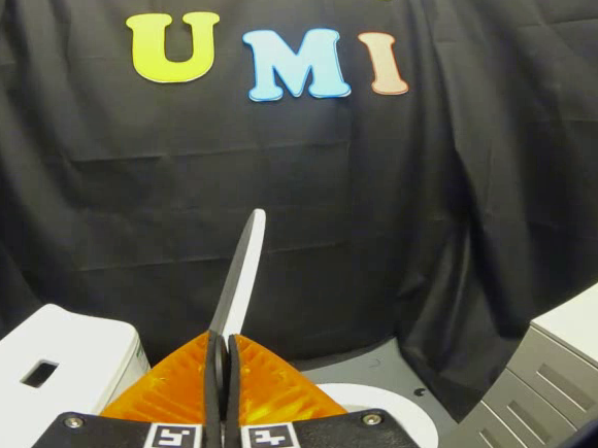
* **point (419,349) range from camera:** 1.304 metres
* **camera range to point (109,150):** 0.938 metres
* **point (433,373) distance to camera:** 1.139 metres
